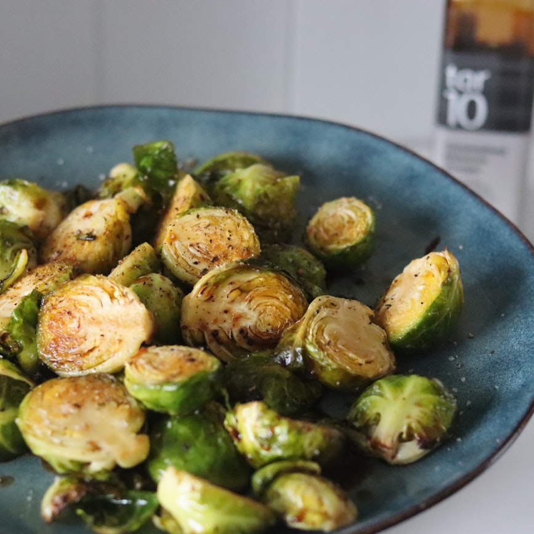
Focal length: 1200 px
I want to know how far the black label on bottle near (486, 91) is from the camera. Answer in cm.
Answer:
55.3 cm
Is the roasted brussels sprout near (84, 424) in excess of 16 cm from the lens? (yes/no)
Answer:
Yes
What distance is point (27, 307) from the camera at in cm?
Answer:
37.9 cm
